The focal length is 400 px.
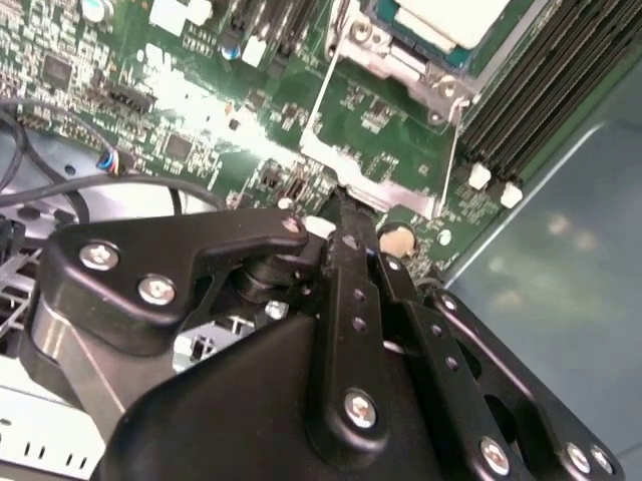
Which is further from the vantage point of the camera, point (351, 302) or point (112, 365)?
point (351, 302)

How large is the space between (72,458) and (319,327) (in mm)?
182

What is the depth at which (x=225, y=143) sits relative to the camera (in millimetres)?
192

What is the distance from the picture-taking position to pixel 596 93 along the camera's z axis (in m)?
0.180

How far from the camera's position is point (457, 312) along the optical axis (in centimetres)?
11.6

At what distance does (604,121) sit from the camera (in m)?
0.179

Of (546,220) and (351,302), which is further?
(546,220)

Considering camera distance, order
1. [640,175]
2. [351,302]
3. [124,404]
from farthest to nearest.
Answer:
[640,175] → [351,302] → [124,404]

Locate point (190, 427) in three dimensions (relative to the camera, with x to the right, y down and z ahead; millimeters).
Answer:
(-17, 26, 54)

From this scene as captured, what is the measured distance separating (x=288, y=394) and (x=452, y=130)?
0.529 feet

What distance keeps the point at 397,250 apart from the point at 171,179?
12.3 cm

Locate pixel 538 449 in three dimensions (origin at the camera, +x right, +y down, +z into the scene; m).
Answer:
(0.046, 0.045, 0.083)

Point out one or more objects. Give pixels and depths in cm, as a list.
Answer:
- coin battery (397,238): 21.6 cm
- cpu cover (386,57): 16.6 cm

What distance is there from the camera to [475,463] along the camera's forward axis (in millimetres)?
62

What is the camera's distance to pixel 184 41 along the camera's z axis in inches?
6.58

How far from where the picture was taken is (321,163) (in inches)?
7.68

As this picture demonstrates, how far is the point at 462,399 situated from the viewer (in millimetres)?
75

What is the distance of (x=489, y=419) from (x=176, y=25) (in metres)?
0.177
